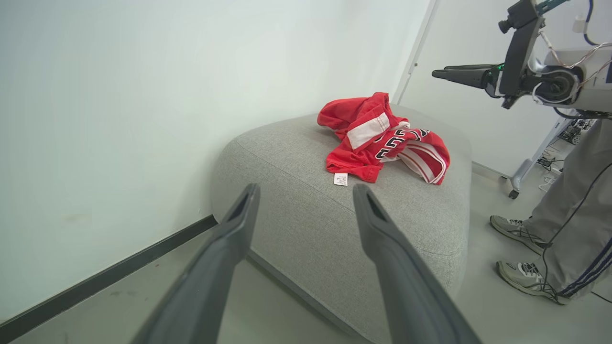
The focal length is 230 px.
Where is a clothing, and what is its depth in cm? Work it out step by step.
Pixel: (377, 135)
Edges: (382, 166), (385, 93)
Span in the image = sqrt((385 - 382)^2 + (166 - 93)^2) = 73 px
Physical span ≈ 15.0 cm
Depth = focal length * physical span / span in the image = 230 * 15.0 / 73 = 47.3 cm
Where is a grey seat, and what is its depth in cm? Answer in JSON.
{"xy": [307, 245], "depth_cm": 43.4}
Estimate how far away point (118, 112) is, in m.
0.360
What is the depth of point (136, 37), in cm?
33.2
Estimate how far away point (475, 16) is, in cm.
113.6
